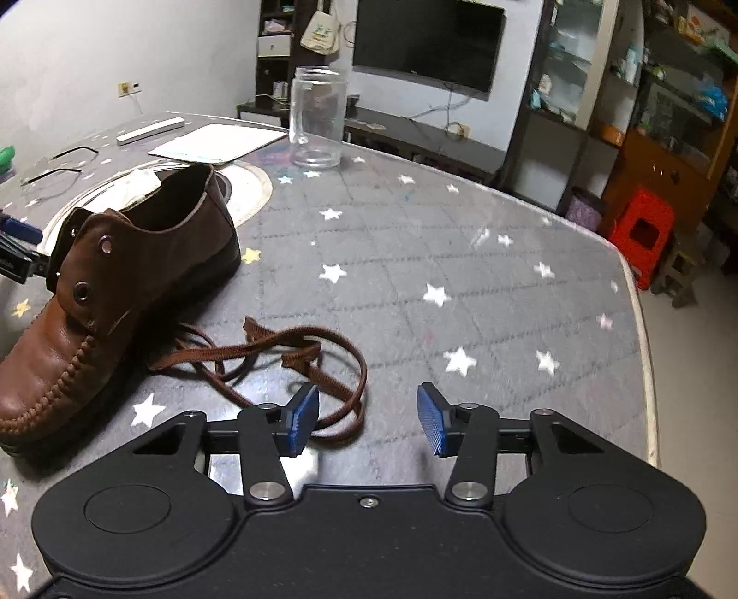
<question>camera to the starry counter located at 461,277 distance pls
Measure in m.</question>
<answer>Approx. 0.303m.</answer>
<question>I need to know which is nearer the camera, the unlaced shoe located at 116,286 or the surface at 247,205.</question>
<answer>The unlaced shoe located at 116,286.</answer>
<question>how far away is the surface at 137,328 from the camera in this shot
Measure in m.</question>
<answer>Approx. 0.180m.</answer>
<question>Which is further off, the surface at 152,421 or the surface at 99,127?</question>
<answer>The surface at 99,127.</answer>
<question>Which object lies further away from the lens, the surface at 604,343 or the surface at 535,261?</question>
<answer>The surface at 535,261.</answer>
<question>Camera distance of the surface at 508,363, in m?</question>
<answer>Approx. 0.234m.</answer>
